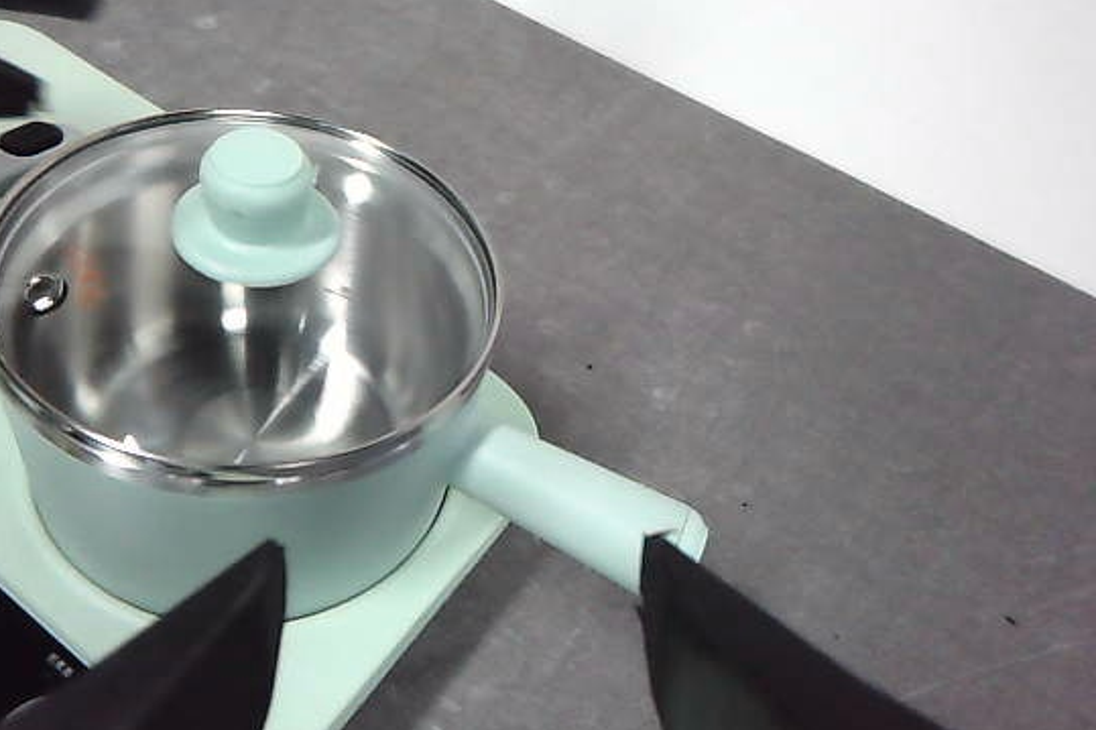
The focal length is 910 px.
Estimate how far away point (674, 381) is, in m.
0.492
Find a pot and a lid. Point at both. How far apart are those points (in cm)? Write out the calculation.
Pot: at (289, 269), depth: about 26.6 cm
Lid: at (226, 295), depth: about 28.1 cm
Offset across the image: about 2.3 cm
Depth offset = 28.1 - 26.6 = 1.5 cm
Straight-line distance = sqrt(offset across the image^2 + depth offset^2) = sqrt(2.3^2 + 1.5^2) = 2.7 cm
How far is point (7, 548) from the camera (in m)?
0.306
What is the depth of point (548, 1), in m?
0.719
